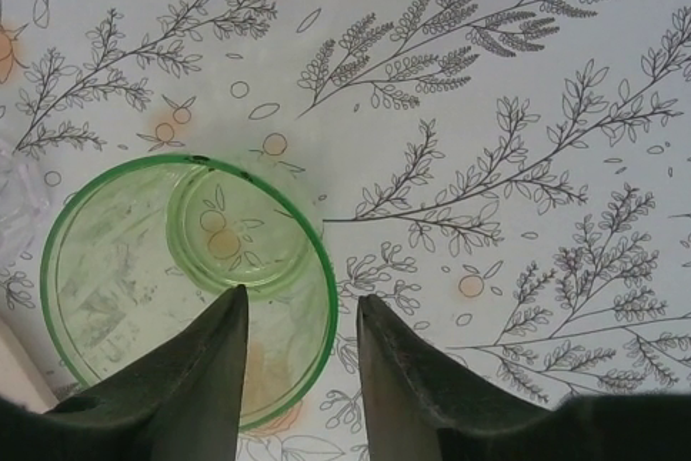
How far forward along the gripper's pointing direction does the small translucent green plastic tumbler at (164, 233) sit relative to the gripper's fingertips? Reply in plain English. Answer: The forward distance from the fingertips along the gripper's axis to the small translucent green plastic tumbler at (164, 233) is 0.045m.
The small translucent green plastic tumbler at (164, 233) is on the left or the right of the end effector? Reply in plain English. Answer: To grasp the small translucent green plastic tumbler at (164, 233), the jaws have to slide left.
